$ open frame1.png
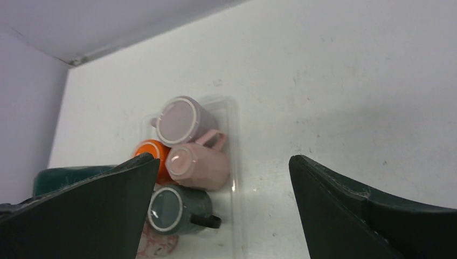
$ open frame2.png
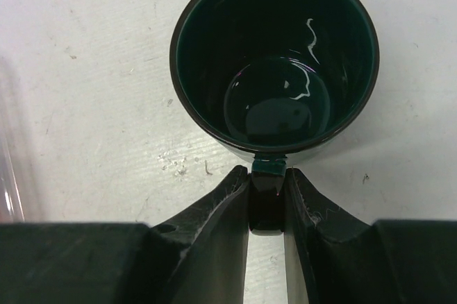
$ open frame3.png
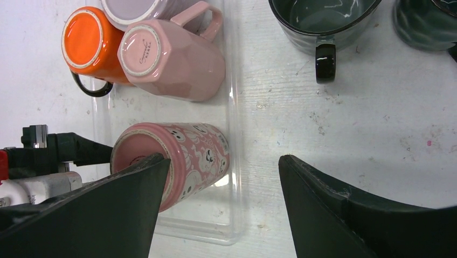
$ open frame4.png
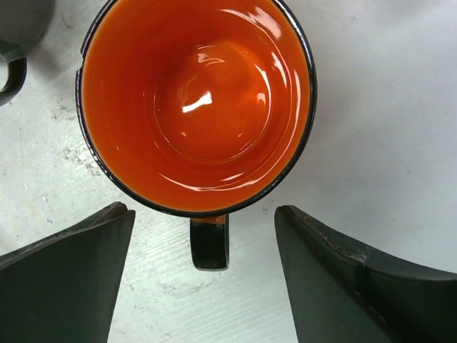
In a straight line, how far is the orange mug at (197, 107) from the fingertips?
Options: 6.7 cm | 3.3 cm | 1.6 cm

6.7 cm

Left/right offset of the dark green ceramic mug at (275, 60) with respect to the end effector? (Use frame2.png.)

Right by 0.5 cm.

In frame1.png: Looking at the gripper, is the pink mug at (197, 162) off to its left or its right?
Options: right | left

left

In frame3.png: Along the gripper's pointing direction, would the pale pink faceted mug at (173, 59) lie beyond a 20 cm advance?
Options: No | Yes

No

